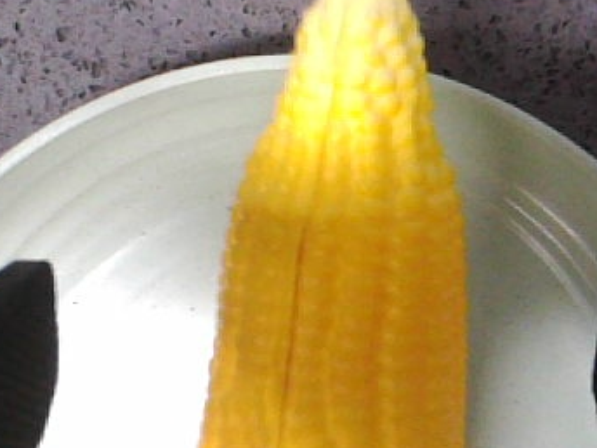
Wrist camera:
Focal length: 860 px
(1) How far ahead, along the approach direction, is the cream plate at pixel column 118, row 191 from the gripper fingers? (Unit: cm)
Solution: 7.2cm
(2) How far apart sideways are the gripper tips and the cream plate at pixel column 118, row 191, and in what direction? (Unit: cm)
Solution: Left by 4.8cm
